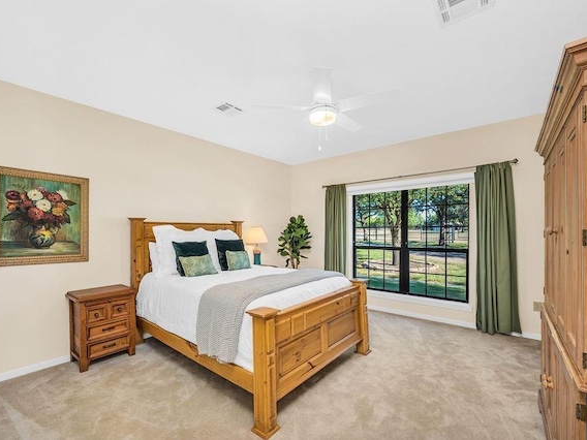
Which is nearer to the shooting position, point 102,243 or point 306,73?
point 306,73

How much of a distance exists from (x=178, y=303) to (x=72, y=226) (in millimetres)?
1456

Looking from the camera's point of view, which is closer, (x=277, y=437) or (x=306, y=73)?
(x=277, y=437)

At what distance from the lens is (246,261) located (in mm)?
3816

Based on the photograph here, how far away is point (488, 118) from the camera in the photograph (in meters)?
3.67

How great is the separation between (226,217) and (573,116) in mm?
4158

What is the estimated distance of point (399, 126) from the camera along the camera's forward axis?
3.88 meters

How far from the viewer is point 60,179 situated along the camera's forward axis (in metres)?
2.87

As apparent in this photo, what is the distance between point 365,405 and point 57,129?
3853 millimetres

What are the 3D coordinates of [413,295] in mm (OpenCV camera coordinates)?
(1867, 1184, 4559)

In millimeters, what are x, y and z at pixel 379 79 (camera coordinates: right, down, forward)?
(777, -1280, 2643)

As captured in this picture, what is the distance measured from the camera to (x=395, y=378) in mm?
2623

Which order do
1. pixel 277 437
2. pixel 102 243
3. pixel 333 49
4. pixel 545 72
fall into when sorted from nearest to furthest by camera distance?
pixel 277 437 < pixel 333 49 < pixel 545 72 < pixel 102 243

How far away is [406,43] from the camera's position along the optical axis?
2190 millimetres

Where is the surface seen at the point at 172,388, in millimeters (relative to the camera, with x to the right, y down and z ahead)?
(-1036, 1435, 2413)

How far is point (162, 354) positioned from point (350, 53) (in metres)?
3.43

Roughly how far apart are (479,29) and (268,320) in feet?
8.19

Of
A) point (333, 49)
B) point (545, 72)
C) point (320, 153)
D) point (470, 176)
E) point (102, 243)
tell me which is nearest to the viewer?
point (333, 49)

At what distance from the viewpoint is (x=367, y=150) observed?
4.93 meters

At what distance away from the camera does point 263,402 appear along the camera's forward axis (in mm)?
1916

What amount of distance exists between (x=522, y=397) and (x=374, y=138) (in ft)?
11.0

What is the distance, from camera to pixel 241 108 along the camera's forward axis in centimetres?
326

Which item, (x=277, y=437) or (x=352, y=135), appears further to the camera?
(x=352, y=135)
